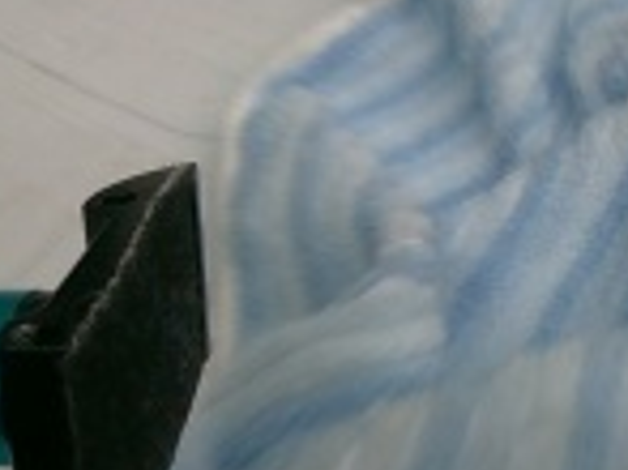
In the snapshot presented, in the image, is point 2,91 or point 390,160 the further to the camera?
point 2,91

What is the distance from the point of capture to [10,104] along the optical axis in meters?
0.26

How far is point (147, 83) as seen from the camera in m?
0.26

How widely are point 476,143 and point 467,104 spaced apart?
13 millimetres

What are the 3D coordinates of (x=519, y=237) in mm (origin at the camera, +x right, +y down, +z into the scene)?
(48, 0, 216)

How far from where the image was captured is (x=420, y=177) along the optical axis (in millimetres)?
229

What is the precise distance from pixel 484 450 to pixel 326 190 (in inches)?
3.00

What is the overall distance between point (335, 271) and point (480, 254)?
0.03 meters

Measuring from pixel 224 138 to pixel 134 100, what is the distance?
0.03 metres

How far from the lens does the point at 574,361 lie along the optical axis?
0.20 m

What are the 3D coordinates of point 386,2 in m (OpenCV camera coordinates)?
(0.022, -0.069, 0.270)

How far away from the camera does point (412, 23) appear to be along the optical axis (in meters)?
0.26

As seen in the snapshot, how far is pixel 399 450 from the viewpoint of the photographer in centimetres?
18.9

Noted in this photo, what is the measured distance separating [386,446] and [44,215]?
10.5cm

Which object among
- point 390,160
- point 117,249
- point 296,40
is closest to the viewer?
point 117,249

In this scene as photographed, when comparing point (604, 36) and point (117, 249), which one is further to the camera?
point (604, 36)

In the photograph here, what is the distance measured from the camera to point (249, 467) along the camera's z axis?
0.19 meters

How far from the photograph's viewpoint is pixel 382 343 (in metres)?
0.20

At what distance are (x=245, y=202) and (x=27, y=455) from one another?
0.16 metres

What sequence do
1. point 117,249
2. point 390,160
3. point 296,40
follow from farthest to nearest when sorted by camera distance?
point 296,40 > point 390,160 > point 117,249

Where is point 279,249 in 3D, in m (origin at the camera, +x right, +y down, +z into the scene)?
(-0.008, 0.003, 0.221)

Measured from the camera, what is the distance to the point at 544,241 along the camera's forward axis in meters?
0.21
